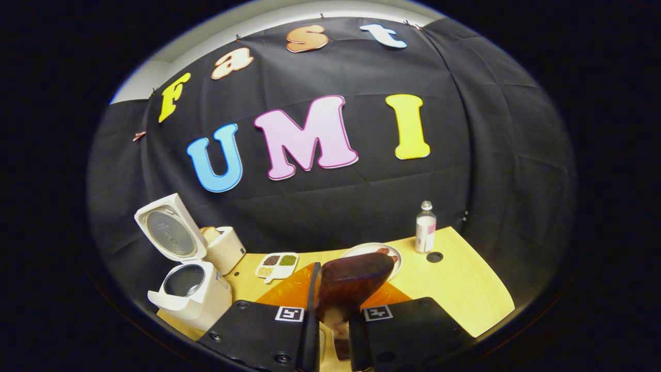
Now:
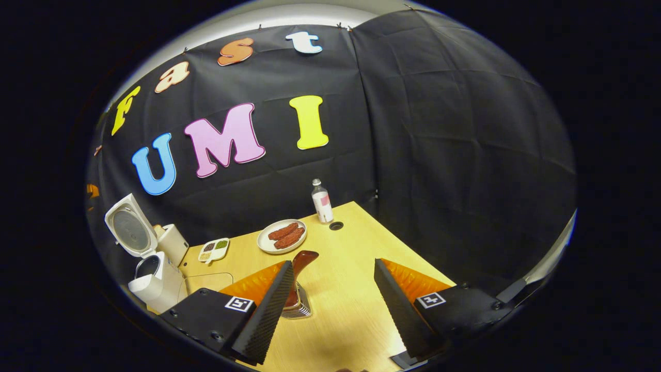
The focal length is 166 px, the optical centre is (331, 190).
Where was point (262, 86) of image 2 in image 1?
[349, 78]
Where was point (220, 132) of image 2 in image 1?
[301, 128]
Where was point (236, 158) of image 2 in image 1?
[321, 161]
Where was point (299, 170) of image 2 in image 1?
[394, 184]
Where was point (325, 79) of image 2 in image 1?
[420, 78]
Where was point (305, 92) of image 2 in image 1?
[401, 90]
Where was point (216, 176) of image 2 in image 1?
[292, 181]
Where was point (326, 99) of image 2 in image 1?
[425, 101]
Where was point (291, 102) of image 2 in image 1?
[388, 100]
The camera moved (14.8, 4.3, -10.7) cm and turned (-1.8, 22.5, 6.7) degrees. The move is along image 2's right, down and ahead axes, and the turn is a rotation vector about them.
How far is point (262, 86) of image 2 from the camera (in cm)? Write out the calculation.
Same point in image 1: (349, 78)
Lens distortion: too large to triangulate
Depth by eye ≈ 58.6 cm
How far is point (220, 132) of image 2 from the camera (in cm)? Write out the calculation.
Same point in image 1: (301, 128)
Lens distortion: too large to triangulate
Depth by eye ≈ 58.0 cm
